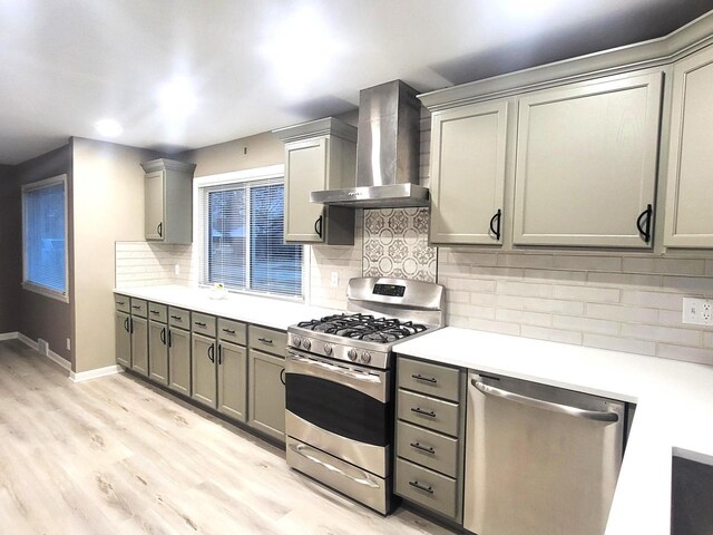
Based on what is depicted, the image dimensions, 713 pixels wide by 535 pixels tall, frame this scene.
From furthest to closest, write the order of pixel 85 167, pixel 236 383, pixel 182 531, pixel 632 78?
1. pixel 85 167
2. pixel 236 383
3. pixel 182 531
4. pixel 632 78

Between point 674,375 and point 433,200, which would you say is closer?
point 674,375

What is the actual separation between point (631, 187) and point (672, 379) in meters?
0.81

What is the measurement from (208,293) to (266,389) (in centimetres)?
173

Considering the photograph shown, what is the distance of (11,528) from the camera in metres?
2.05

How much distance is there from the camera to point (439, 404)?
1990mm

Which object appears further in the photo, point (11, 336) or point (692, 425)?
point (11, 336)

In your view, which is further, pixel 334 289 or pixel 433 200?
pixel 334 289

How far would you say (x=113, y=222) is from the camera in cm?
428

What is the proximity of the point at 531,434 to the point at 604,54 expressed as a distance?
5.42 ft

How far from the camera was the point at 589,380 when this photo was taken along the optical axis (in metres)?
1.64

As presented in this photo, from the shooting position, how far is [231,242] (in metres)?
4.31

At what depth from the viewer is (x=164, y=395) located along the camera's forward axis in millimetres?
3824

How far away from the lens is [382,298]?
9.30 feet

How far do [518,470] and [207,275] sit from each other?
3.72 metres

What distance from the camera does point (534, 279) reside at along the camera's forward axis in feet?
7.61

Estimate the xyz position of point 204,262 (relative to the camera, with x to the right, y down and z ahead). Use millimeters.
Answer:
(-1683, -55, 4555)

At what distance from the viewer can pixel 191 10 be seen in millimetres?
1770

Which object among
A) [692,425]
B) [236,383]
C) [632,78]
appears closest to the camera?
[692,425]

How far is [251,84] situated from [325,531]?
101 inches

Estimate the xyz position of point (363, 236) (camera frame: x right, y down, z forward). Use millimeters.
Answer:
(54, -227, 3051)

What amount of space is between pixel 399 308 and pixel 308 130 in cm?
141

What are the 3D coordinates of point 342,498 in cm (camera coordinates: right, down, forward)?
(-8, 131, 233)
